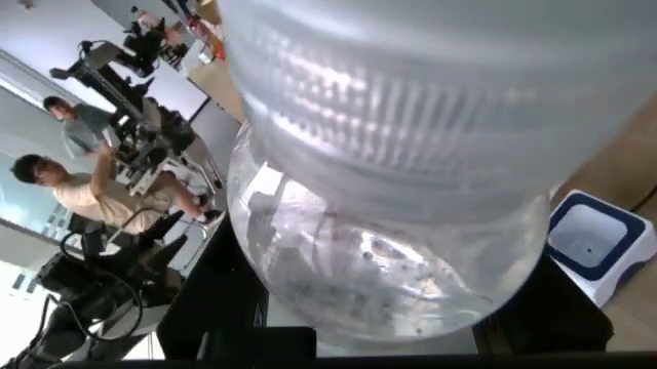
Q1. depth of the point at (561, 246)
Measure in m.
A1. 0.419 metres

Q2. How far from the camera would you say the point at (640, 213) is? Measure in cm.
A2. 43.3 centimetres

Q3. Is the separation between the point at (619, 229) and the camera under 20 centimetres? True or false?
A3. false

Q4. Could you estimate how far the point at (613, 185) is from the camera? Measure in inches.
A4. 18.8 inches

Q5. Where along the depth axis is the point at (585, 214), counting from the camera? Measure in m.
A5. 0.421 metres

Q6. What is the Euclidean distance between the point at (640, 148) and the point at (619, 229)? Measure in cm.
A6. 17.6 centimetres

